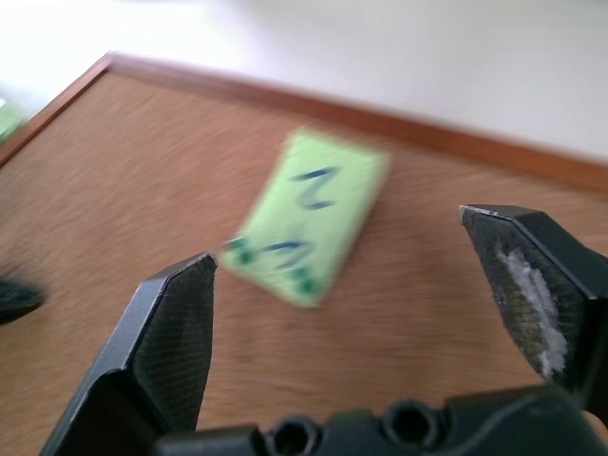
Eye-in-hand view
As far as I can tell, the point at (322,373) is 14.0 cm from the camera.
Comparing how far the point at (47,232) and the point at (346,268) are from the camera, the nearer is the point at (346,268).
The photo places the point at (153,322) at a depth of 6.9 cm.
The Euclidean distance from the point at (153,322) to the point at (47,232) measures 17.6 cm.
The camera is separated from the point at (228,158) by 20.8 cm.
